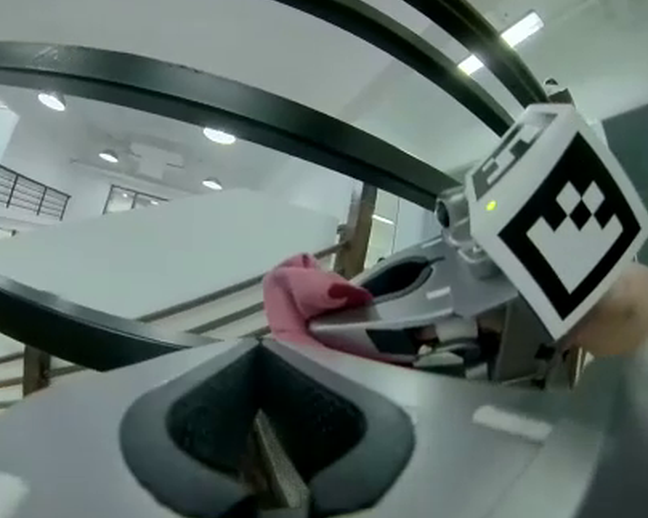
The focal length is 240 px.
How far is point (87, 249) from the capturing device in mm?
1020

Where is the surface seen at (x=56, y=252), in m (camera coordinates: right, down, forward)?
(-1.595, 0.022, 0.920)

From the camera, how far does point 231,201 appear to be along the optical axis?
143.1 cm

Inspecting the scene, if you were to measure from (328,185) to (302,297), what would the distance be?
9.115 feet

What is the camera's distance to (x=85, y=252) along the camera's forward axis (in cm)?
101.5

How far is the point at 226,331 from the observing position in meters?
1.401

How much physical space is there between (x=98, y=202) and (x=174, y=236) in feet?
21.922

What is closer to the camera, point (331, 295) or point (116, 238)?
point (331, 295)

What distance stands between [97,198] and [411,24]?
7.970 meters

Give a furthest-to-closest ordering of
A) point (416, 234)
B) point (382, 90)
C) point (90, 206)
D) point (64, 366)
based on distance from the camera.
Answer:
point (90, 206) → point (416, 234) → point (382, 90) → point (64, 366)

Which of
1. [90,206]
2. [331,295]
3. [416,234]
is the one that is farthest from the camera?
[90,206]

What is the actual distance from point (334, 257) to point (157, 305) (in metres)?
1.229

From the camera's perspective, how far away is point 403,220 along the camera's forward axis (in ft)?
11.151

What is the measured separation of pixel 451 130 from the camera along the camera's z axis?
3.117 metres

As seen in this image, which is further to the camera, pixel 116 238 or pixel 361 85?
pixel 361 85

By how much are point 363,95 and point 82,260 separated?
2.472 metres

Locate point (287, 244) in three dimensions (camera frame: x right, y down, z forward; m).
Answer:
(-0.235, -0.093, 1.595)

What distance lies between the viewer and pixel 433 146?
3418mm

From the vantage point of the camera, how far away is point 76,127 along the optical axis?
134.13 inches

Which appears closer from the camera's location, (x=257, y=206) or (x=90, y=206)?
(x=257, y=206)

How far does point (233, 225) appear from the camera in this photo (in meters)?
1.434

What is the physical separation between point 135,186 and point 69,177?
2048 millimetres

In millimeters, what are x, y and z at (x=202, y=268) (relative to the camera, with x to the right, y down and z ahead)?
(-723, 73, 1347)
